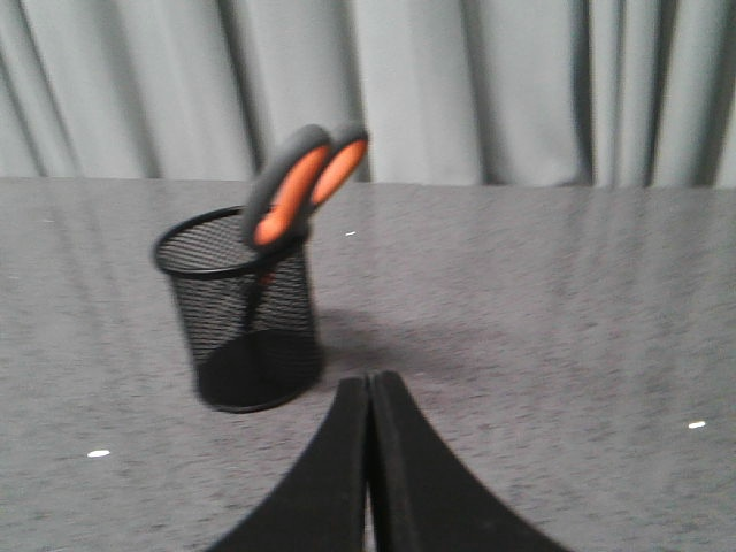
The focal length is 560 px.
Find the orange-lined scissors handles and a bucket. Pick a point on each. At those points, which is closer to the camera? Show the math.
Orange-lined scissors handles: at (303, 185), depth ≈ 25.9 cm
Bucket: at (242, 309), depth ≈ 29.4 cm
Depths: 25.9 < 29.4
Closer: orange-lined scissors handles
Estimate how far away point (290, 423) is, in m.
0.319
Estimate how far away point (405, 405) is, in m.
0.096
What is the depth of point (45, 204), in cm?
69.7
